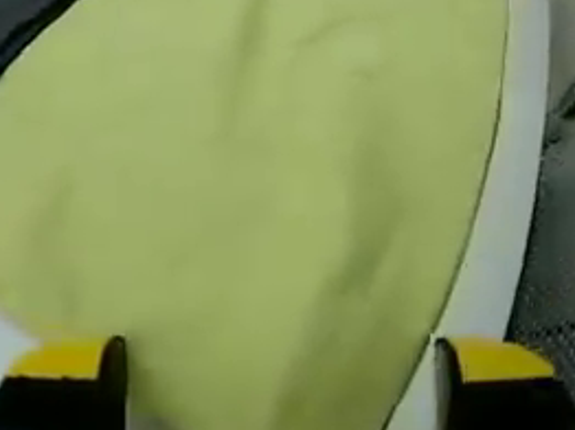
Please compare pixel [20, 77] and pixel [97, 240] and say which is nearer to the camera.
Options: pixel [20, 77] | pixel [97, 240]
pixel [97, 240]
How far is pixel [378, 424] from pixel [227, 14]?
Options: 0.38 metres | 0.74 metres | 0.19 metres
0.19 metres
Compare the depth of pixel [31, 363] and pixel [350, 240]; which is closer to the camera?
Options: pixel [350, 240] | pixel [31, 363]
pixel [31, 363]
Which is farther from the spot the photo was taken from, pixel [378, 424] or pixel [227, 14]?
Options: pixel [378, 424] | pixel [227, 14]
pixel [227, 14]
From where this photo was taken, how far away is pixel [323, 321]?
Options: 0.06 metres | 0.03 metres | 0.01 metres | 0.13 metres
0.13 metres
